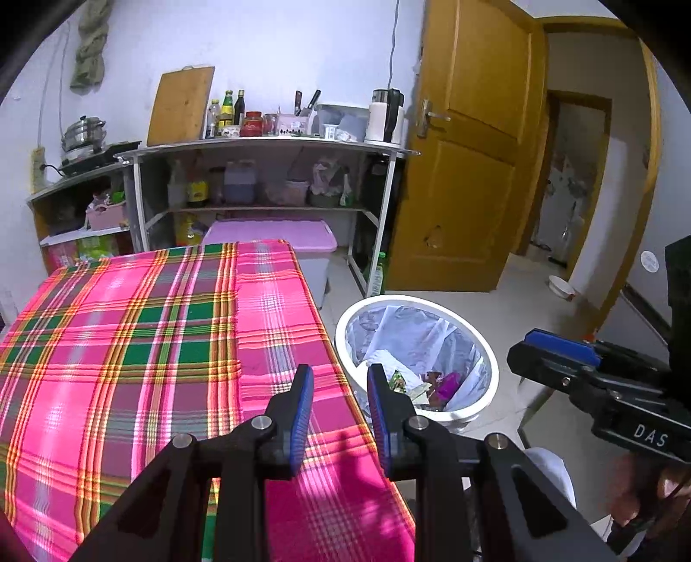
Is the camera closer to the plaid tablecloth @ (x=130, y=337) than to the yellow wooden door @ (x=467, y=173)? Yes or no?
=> yes
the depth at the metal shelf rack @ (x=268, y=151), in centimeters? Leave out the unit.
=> 114.1
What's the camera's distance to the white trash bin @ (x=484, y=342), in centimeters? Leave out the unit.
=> 37.6
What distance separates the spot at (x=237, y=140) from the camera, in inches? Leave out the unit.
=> 28.7
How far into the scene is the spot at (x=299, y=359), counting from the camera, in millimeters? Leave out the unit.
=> 271
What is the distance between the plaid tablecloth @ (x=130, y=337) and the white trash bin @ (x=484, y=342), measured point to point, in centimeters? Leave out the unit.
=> 50.4
